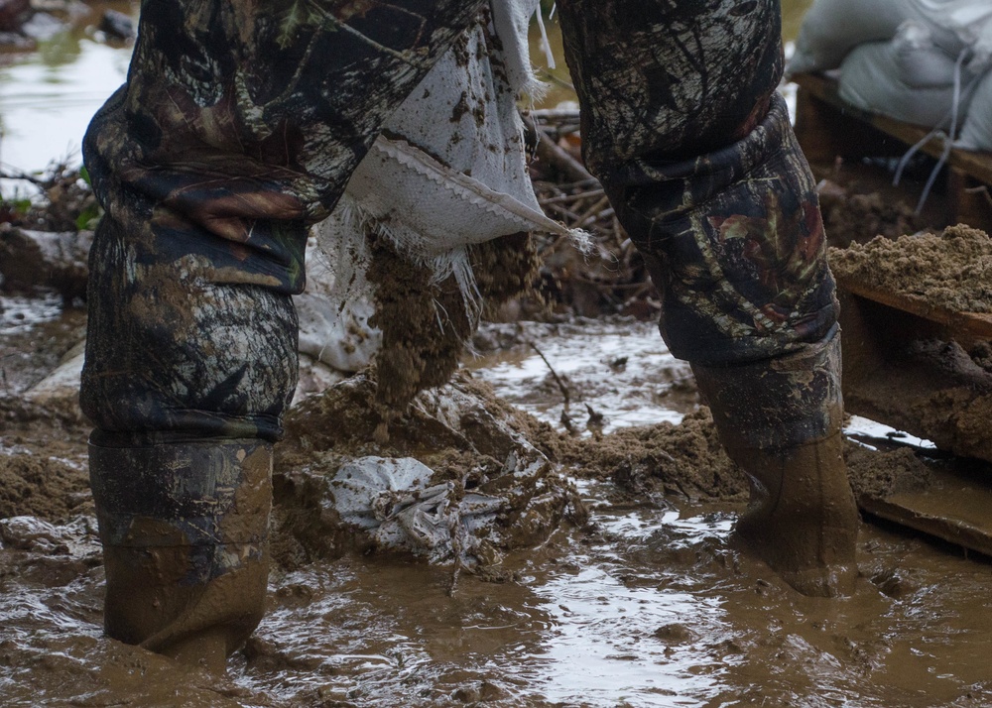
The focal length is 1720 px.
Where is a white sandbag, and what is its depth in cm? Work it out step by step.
Position in the image: (906, 78)
Opposite edges: (841, 64), (969, 92)
Span in the image = √((969 - 841)² + (92 - 64)²) = 131 px
Physical span ≈ 23.2 cm
Depth = focal length · physical span / span in the image = 1720 · 23.2 / 131 = 304.6 cm
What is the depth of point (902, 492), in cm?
191.0
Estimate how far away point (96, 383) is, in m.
1.520
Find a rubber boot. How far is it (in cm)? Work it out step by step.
Position in the image: (792, 462)
Opposite edges: (768, 361), (821, 595)
Span in the image = √((821 - 768)² + (595 - 361)²) = 240 px
Physical span ≈ 24.1 cm
Depth = focal length · physical span / span in the image = 1720 · 24.1 / 240 = 172.7 cm
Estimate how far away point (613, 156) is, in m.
1.669
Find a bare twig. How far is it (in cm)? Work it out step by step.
Position in the image: (553, 374)
Opposite edges: (532, 341), (569, 402)
Span in the image = √((569 - 532)² + (402 - 341)²) = 71 px
Physical span ≈ 9.7 cm
Depth = focal length · physical span / span in the image = 1720 · 9.7 / 71 = 235.0 cm
